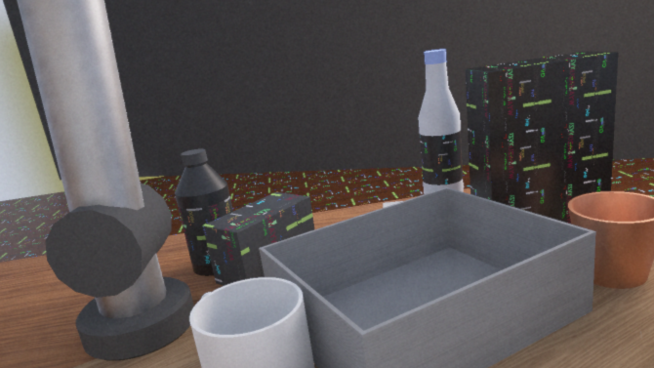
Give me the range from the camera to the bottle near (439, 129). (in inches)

Roughly 28.7 inches.

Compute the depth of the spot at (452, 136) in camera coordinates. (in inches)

Maybe 28.9 inches.

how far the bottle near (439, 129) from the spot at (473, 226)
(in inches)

Around 7.7 inches.

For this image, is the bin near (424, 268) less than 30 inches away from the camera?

yes

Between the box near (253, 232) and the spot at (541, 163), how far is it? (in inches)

That's roughly 13.5 inches.

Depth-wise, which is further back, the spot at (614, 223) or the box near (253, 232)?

The farther one is the box near (253, 232).

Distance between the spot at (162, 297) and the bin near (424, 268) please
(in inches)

The distance is about 11.4 inches.

